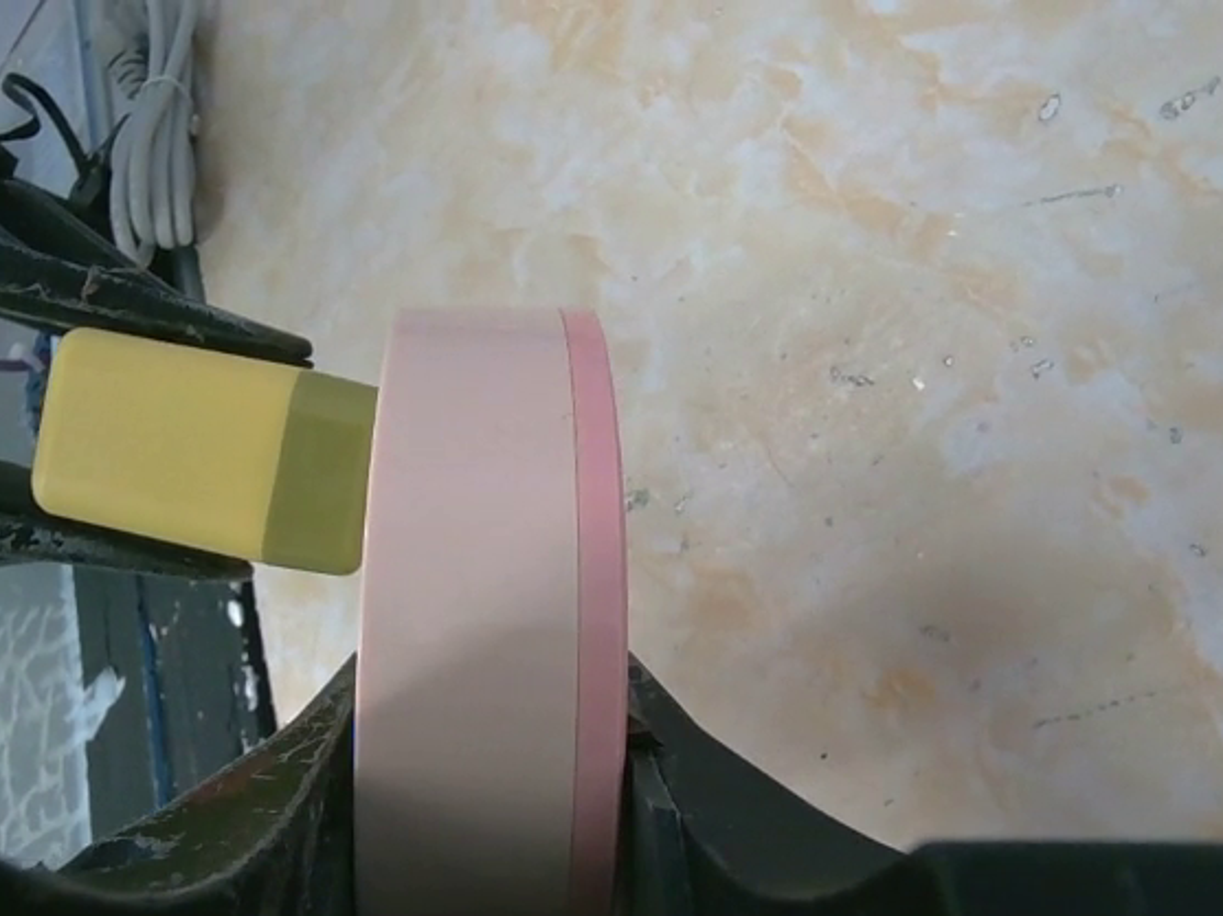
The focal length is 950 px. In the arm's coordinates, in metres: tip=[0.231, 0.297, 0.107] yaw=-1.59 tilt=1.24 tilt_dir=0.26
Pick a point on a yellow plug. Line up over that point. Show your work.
Yellow plug: pixel (205, 444)
Going straight down, the gripper lands at: (768, 706)
Gap right in the image ≈ -0.009 m
Gap up in the image ≈ 0.024 m
Image right, in the arm's axes = (cos(yaw), sin(yaw)) = (cos(-1.59), sin(-1.59)) = (-0.019, -1.000)
Image up, in the arm's axes = (-sin(yaw), cos(yaw)) = (1.000, -0.019)
Move = gap right × image right + gap up × image up = -0.009 × (-0.019, -1.000) + 0.024 × (1.000, -0.019) = (0.024, 0.009) m
New position = tip + move = (0.231, 0.297) + (0.024, 0.009) = (0.255, 0.306) m
Length of the move = √(0.024² + 0.009²) = 0.026 m
Lined up before the move (within 0.02 m)? 0.026 ≥ 0.02, so no
